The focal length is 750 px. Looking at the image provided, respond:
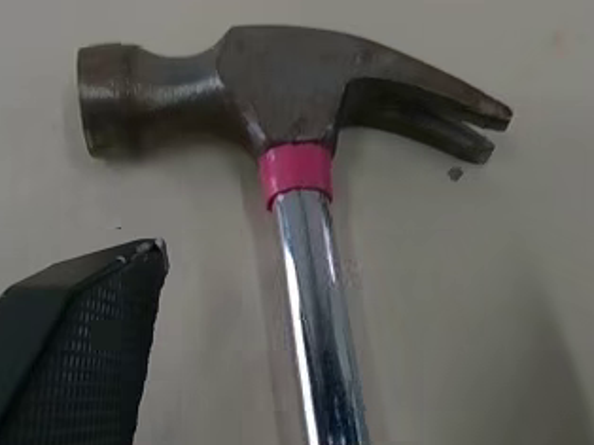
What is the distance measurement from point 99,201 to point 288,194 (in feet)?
0.131

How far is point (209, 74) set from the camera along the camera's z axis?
0.141 meters

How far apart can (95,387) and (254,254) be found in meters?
0.066

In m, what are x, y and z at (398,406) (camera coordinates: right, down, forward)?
(0.018, 0.032, 0.130)

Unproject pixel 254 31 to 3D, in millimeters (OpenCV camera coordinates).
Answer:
(-8, -37, 145)

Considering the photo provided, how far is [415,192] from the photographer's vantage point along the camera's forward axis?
15.2 cm

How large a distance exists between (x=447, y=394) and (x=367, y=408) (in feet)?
0.047

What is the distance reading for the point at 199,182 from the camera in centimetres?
15.1

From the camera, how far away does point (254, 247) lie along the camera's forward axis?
0.476 feet

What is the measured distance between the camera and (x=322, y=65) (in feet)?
0.466

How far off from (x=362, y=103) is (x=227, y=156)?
0.030 m

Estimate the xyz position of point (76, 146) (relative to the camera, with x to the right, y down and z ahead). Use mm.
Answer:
(-45, -15, 154)

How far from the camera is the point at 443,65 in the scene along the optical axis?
0.168m

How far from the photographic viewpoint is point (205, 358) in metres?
0.134

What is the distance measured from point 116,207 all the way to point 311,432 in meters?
0.060

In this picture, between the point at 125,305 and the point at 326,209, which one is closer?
the point at 125,305

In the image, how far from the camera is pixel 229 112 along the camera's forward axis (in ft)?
0.458

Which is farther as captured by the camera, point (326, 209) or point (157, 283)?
point (326, 209)

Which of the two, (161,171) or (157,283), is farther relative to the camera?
(161,171)

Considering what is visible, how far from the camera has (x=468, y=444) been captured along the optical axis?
12.7 centimetres

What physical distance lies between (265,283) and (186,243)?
1.7cm
